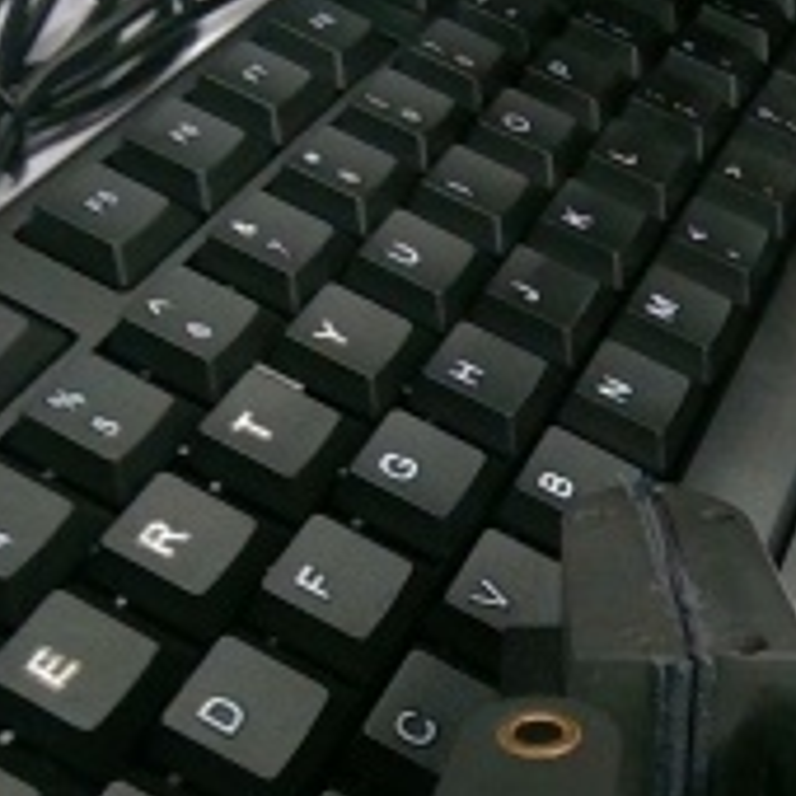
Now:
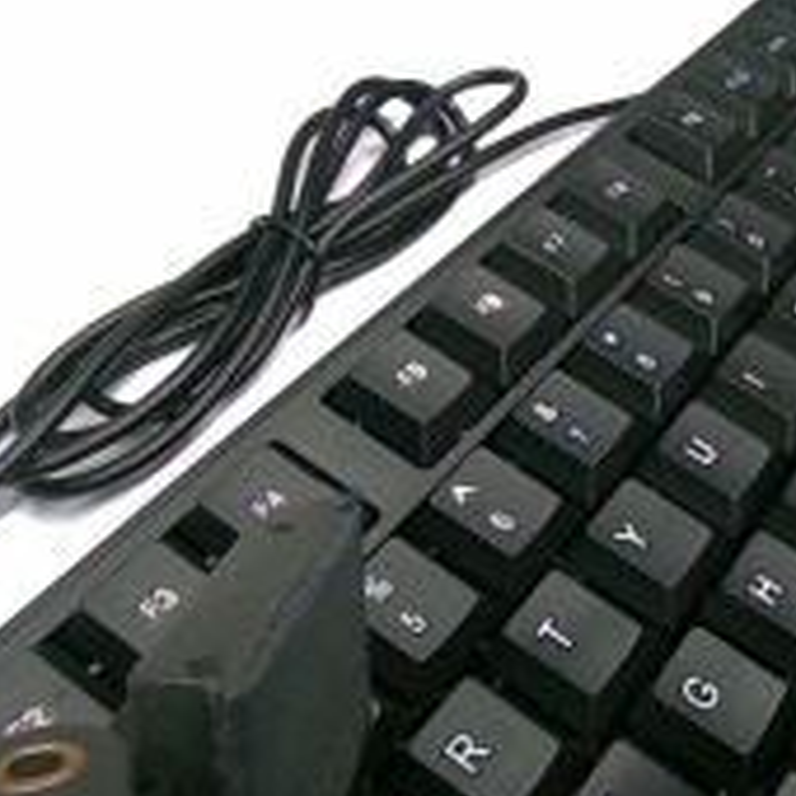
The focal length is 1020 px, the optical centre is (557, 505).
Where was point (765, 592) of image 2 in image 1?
[466, 374]
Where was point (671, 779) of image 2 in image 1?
[369, 544]
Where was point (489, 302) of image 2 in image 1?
[185, 130]
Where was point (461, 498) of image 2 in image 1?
[155, 312]
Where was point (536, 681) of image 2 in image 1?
[233, 469]
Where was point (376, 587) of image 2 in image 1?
[68, 398]
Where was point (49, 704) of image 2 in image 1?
out of view
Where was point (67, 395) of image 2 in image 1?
out of view
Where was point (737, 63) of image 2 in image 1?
out of view
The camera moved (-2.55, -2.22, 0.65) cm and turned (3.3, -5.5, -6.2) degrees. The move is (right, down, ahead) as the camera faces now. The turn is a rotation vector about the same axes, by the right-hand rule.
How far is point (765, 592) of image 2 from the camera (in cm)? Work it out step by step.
Same point in image 1: (466, 374)
Lens distortion: small
With the camera's turn undone = (466, 374) rotated by (-3.3, 5.5, 6.2) degrees = (576, 430)
Disparity in x = 576 - 765 = -189 px
Pixels from centre = 576 - 557 = 19 px
Depth = (focal length * move right - pixels from centre * move ahead) / disparity = (1020 * (-2.55) - 19 * 0.65) / (-189) = (-2601 - 12.35) / (-189) = -2613.35 / (-189) = 13.8 cm
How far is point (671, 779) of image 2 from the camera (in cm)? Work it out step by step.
Same point in image 1: (369, 544)
Lens distortion: small
With the camera's turn undone = (369, 544) rotated by (-3.3, 5.5, 6.2) degrees = (462, 587)
Disparity in x = 462 - 671 = -209 px
Pixels from centre = 462 - 557 = -95 px
Depth = (focal length * move right - pixels from centre * move ahead) / disparity = (1020 * (-2.55) - (-95) * 0.65) / (-209) = (-2601 - (-61.75)) / (-209) = -2539.25 / (-209) = 12.1 cm
